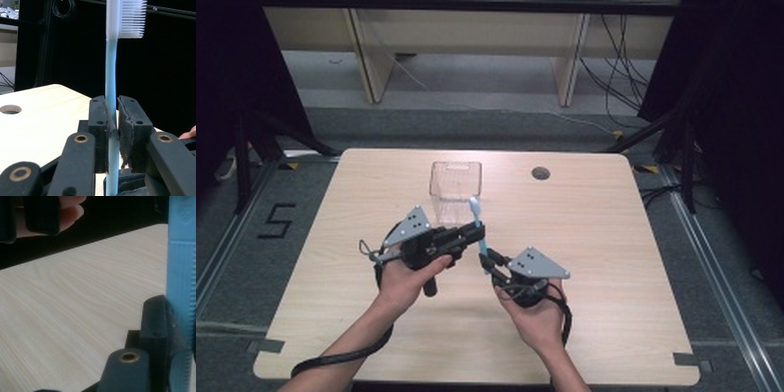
Of pixel [81, 314] and pixel [147, 264], which is a longer way from the camera? Pixel [147, 264]
Give me the depth of pixel [57, 337]. 11.5 inches
Report the depth value at pixel [140, 353]. 2.6 inches
Pixel [120, 268] and pixel [158, 316]: which is further from the camera? Pixel [120, 268]
Find out if pixel [11, 312] is farther than 6.1 inches from the camera
Write 1 for yes and 0 for no. 1
